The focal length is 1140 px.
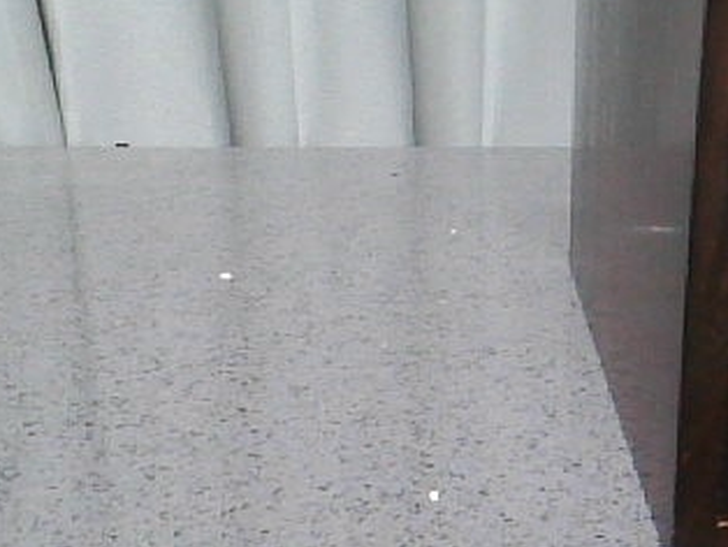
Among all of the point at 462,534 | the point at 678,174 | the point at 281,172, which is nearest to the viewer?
the point at 678,174

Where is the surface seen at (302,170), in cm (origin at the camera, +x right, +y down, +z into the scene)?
(-3.7, -6.3, 71.5)

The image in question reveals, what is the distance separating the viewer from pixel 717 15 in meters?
0.246

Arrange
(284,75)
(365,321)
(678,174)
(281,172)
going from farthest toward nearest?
(284,75)
(281,172)
(365,321)
(678,174)

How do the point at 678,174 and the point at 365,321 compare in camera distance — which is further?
the point at 365,321

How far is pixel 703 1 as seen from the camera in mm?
248

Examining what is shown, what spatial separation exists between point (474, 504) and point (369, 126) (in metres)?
0.466

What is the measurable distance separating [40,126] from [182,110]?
0.092 meters

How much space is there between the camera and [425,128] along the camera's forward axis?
77.0cm

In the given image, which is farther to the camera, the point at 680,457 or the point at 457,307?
the point at 457,307

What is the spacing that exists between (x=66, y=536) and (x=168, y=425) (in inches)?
2.71

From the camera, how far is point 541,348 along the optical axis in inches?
17.25

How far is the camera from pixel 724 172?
256 millimetres

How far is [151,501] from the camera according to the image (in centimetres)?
34.3

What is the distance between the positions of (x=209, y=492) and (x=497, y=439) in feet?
0.301

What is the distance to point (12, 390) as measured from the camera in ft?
1.388

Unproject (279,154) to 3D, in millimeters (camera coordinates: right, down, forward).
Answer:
(-54, -77, 758)

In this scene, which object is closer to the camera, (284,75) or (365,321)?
(365,321)

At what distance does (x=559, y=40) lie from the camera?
0.735 m

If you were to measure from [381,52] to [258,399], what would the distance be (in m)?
0.391

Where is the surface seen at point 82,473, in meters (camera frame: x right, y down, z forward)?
(-0.085, 0.061, 0.360)

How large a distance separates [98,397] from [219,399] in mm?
42

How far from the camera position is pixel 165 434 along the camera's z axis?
0.383 m
